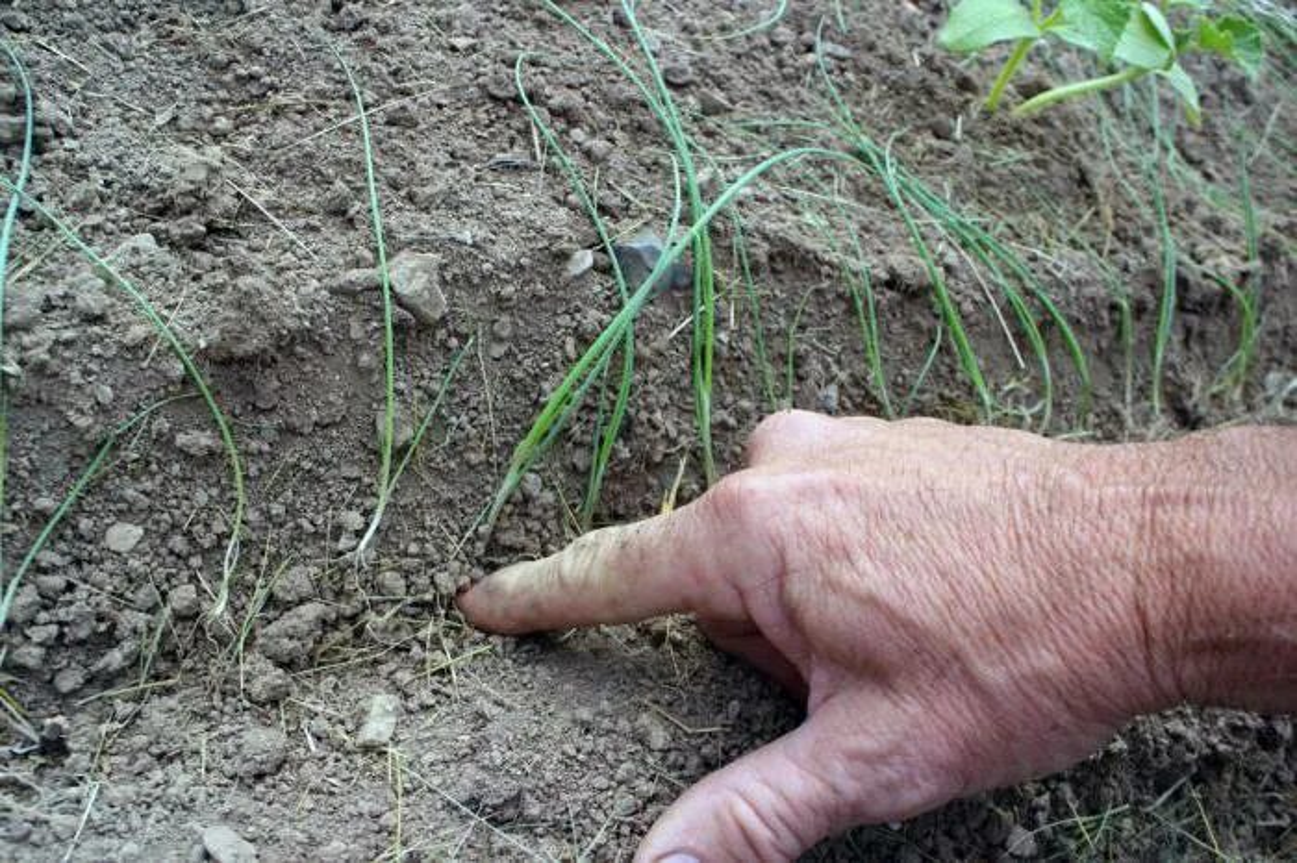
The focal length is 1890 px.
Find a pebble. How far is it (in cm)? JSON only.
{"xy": [647, 260], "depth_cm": 63.1}
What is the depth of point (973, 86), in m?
0.754
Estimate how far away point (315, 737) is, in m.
0.561
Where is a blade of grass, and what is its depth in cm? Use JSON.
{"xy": [390, 337], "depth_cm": 59.0}
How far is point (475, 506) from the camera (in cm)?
60.8
